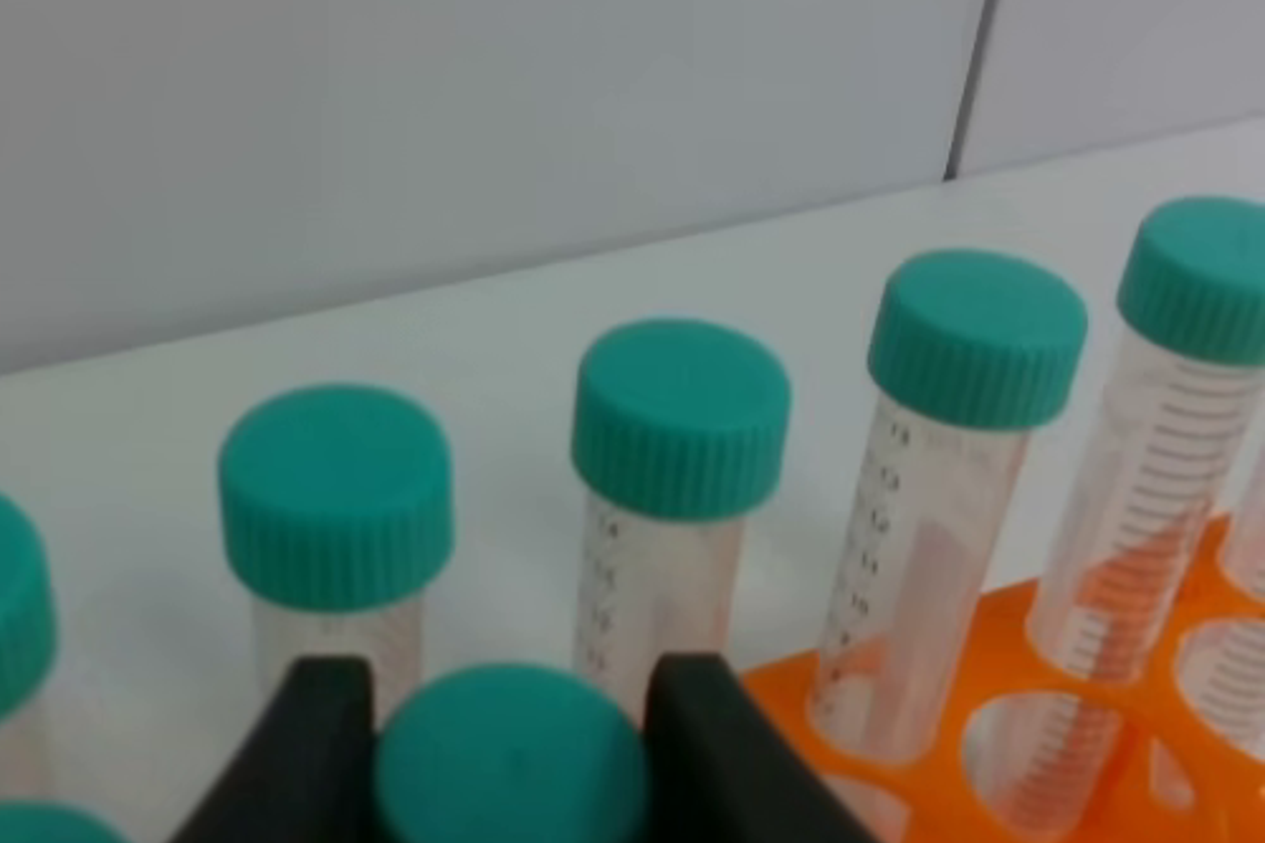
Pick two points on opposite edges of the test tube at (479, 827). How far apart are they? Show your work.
Physical size ≈ 1.8 cm
Edges: (378, 827), (646, 827)
Size in the image = 646 - 378 = 268 px
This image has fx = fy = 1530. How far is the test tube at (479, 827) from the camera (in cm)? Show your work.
Distance = focal length · physical size / size in the image = 1530 · 1.8 / 268 = 10.3 cm
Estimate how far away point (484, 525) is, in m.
0.310
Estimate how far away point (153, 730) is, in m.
0.249
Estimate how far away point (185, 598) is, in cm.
27.6
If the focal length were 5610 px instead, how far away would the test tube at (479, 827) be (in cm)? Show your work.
Distance = focal length · physical size / size in the image = 5610 · 1.8 / 268 = 37.7 cm
